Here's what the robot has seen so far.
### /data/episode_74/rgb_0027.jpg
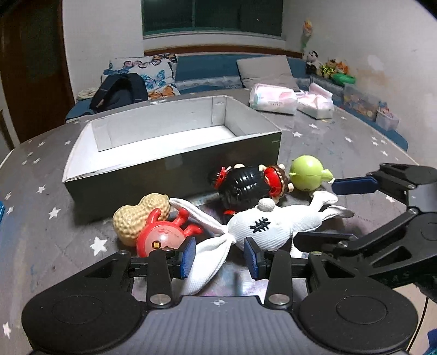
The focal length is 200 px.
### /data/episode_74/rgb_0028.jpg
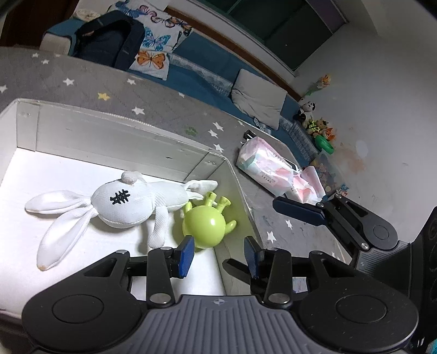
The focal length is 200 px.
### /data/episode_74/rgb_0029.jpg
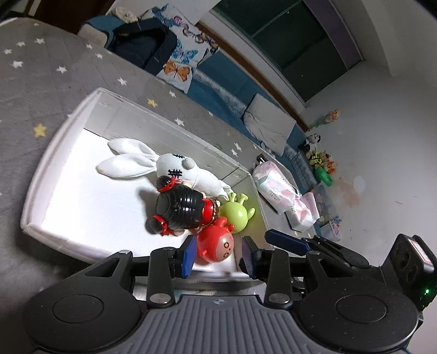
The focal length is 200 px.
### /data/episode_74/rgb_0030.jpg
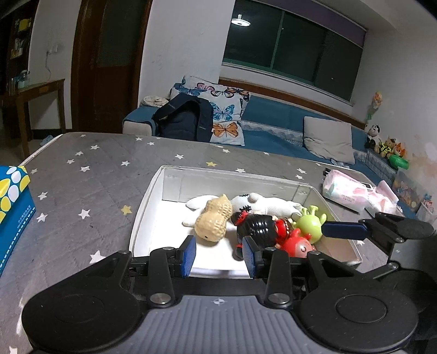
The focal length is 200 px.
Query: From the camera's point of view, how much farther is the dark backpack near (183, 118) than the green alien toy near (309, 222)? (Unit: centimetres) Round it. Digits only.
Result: 95
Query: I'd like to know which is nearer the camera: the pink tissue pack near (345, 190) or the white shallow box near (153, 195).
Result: white shallow box
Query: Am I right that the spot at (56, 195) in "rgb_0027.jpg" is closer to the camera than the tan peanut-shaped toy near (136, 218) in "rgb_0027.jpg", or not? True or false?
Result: false
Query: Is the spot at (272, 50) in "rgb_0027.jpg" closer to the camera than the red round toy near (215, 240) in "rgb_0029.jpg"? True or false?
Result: false
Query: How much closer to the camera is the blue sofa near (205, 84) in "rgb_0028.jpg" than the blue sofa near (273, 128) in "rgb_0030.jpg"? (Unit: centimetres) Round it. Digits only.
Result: 30
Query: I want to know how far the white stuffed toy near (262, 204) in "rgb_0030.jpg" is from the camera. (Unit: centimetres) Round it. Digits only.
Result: 32
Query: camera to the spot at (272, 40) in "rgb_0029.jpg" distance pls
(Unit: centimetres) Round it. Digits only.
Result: 205
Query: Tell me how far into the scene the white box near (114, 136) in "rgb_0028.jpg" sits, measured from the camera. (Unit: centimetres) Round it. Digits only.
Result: 19
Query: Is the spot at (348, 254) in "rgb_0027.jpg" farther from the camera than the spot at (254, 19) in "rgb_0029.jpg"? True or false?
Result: false
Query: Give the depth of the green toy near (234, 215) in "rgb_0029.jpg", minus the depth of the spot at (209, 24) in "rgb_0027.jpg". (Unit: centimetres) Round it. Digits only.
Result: -172
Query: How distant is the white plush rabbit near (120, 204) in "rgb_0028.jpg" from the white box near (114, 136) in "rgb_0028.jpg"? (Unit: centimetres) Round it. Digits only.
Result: 8
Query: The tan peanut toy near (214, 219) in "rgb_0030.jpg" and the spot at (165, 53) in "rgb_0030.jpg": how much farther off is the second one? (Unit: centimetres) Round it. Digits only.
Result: 128
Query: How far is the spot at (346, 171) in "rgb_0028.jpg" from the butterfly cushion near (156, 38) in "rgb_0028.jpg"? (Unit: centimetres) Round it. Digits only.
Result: 213
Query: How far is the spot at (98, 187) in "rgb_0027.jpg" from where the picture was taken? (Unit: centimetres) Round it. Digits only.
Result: 20
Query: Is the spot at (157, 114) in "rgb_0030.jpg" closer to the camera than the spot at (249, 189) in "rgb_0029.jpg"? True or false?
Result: false
